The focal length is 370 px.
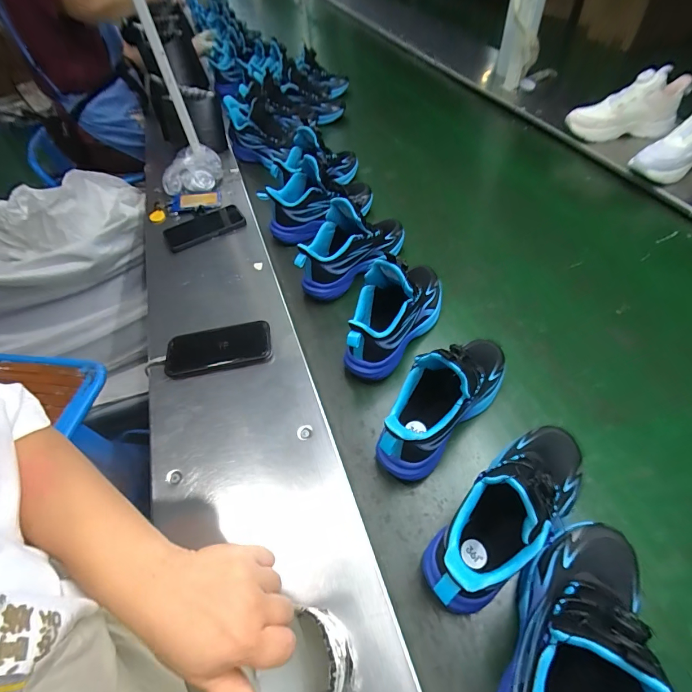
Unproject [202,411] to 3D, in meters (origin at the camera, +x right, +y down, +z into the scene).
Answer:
(-0.205, 0.094, 0.529)

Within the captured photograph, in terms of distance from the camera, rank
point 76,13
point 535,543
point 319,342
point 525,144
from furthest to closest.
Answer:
point 76,13
point 525,144
point 319,342
point 535,543

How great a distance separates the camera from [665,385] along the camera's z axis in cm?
52.3

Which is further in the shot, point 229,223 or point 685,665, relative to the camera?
point 229,223

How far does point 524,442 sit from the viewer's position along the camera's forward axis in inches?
17.15

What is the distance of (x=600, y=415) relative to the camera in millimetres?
504

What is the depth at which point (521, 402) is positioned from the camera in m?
0.53

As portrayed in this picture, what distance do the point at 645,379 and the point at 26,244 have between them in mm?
1448

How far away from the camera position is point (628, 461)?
463 mm

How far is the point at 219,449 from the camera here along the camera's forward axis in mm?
489

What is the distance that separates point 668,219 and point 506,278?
426mm

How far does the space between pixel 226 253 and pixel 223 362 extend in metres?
0.28

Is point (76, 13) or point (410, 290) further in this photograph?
point (76, 13)

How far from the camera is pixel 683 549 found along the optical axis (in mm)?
401

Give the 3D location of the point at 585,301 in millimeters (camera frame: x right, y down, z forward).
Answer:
(399, -75, 618)

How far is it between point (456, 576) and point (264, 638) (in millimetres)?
167

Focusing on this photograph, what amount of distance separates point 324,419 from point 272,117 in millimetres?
887

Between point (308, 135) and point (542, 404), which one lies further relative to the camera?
point (308, 135)

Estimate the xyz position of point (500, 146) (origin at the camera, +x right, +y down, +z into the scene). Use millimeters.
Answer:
(440, -567, 1052)

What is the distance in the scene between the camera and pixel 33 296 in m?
1.01

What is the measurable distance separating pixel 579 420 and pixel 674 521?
14.0 cm

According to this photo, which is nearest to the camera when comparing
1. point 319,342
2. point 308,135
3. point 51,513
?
point 51,513

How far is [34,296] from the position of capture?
101.3 centimetres
